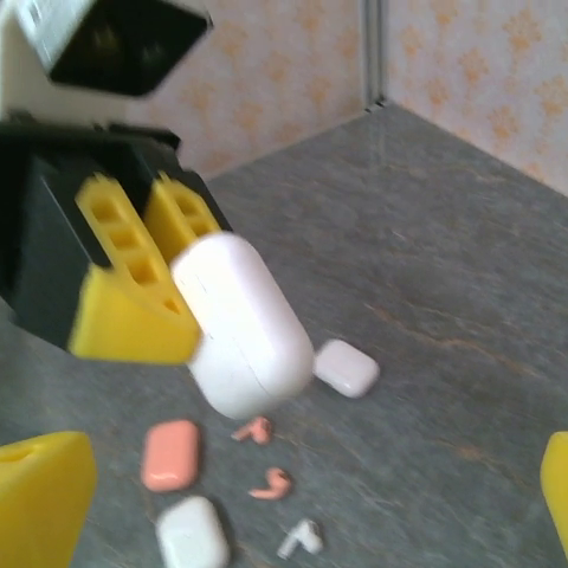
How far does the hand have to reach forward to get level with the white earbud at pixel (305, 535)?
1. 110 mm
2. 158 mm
2. 158 mm
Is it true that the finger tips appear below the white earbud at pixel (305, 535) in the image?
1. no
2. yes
1. no
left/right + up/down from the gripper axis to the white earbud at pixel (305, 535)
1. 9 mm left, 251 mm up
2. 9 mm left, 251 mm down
2. 9 mm left, 251 mm down
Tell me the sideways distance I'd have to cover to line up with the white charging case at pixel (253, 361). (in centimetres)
2.0 cm left.
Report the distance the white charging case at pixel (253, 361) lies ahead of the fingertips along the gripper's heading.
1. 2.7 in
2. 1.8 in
2. 1.8 in
